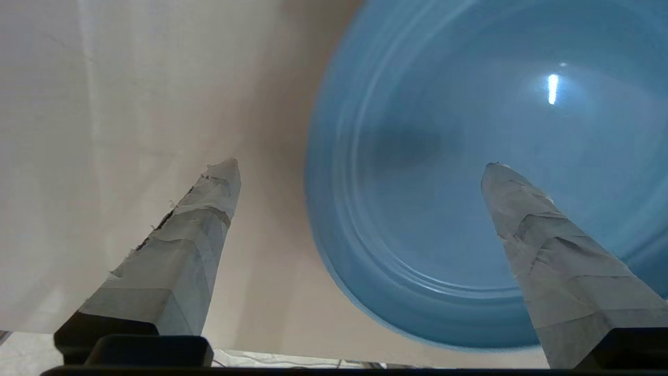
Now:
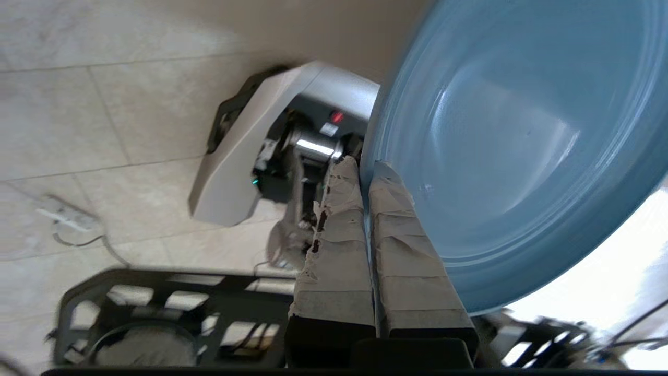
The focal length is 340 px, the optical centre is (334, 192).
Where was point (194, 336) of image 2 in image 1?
out of view
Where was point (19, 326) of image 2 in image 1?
out of view
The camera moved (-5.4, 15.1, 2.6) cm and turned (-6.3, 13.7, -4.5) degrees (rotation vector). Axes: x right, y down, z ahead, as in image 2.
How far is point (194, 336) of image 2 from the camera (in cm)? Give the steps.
Match in image 1: out of view, so can't triangulate
Estimated depth: about 32.9 cm
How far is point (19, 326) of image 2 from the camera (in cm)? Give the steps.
Match in image 1: out of view, so can't triangulate
Estimated depth: about 142.0 cm
